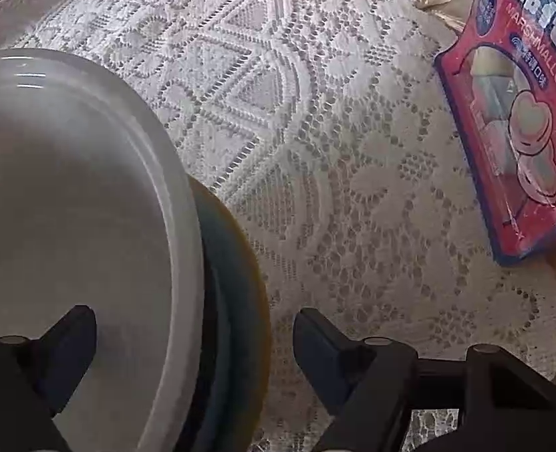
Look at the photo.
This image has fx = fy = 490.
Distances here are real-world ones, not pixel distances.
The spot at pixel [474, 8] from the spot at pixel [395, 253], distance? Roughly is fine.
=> About 5 in.
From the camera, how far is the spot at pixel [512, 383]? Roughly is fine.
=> It's 3 in away.
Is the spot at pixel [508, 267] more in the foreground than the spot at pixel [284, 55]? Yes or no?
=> Yes
